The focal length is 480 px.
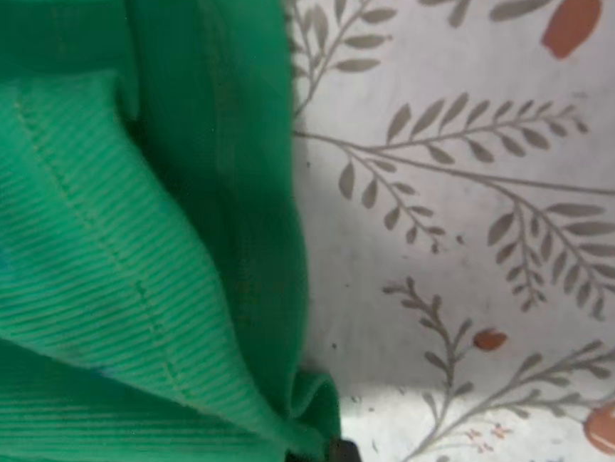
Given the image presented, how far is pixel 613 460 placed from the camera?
0.106 m

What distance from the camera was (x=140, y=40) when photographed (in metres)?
0.090

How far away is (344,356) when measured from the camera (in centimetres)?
11.3

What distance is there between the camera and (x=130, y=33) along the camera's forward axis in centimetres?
8.9

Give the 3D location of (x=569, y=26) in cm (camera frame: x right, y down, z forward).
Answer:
(4.5, -3.3, 7.8)

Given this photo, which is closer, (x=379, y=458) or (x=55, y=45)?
(x=55, y=45)

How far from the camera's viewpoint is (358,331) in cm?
11.0

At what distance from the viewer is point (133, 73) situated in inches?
3.61

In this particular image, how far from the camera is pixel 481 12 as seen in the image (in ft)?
0.263

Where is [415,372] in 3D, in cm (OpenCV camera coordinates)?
(2.5, 3.0, 11.0)

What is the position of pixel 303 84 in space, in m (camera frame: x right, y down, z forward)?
(-0.001, -0.027, 0.092)

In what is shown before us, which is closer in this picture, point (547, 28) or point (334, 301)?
point (547, 28)

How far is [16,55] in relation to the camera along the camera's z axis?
0.087 m

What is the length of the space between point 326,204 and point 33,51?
6.1 centimetres

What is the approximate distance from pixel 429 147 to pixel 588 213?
0.032 metres

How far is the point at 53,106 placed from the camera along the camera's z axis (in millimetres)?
84

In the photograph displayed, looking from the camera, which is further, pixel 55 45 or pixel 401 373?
pixel 401 373

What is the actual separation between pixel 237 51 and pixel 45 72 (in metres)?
0.035

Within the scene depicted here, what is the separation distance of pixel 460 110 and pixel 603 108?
2.4 centimetres

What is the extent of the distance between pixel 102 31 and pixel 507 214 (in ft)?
0.275
